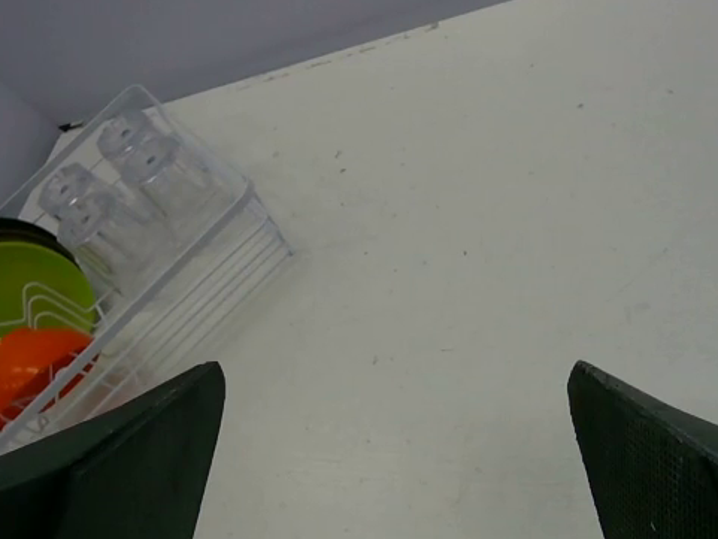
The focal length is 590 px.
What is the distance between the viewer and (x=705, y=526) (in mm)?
78

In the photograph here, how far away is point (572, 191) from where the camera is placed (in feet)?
1.58

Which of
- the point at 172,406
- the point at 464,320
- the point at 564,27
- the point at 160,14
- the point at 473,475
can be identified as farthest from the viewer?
the point at 160,14

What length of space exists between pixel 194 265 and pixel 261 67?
35.7 cm

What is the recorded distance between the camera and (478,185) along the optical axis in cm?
53.0

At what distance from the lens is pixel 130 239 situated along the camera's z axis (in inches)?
23.84

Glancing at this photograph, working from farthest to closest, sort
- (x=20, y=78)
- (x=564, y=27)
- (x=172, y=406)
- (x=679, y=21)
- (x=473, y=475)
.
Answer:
(x=20, y=78), (x=564, y=27), (x=679, y=21), (x=473, y=475), (x=172, y=406)

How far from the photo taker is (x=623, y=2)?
56.6 centimetres

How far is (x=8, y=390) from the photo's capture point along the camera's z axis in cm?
50.9

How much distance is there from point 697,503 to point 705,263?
0.38 meters

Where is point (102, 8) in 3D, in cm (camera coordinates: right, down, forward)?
(-34.4, -35.1, 81.6)

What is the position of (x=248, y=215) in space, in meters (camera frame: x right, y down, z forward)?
(-0.119, -0.058, 0.651)

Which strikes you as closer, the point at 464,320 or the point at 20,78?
the point at 464,320

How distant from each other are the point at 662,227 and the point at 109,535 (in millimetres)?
437

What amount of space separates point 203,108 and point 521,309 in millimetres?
550

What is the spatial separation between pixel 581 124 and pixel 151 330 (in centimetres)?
47.0

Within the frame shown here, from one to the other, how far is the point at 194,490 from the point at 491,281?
37.5 centimetres

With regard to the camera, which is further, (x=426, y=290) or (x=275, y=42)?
(x=275, y=42)

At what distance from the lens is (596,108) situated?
51.4 centimetres

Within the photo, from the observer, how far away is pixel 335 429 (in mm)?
468

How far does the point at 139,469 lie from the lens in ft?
0.34

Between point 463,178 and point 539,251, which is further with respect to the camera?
point 463,178

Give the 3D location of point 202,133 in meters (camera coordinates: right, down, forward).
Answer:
(-0.202, -0.175, 0.779)
